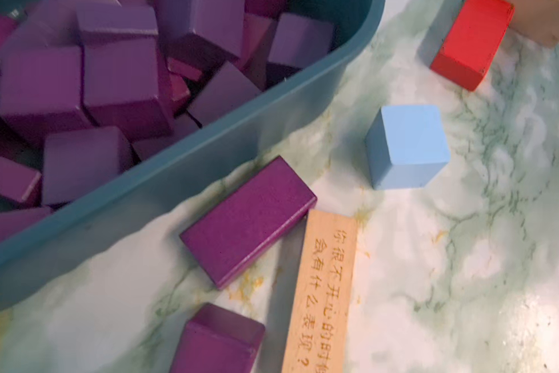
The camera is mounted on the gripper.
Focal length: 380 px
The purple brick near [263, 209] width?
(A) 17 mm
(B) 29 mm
B
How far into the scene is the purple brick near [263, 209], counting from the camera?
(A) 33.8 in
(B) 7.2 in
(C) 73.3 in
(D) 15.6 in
B
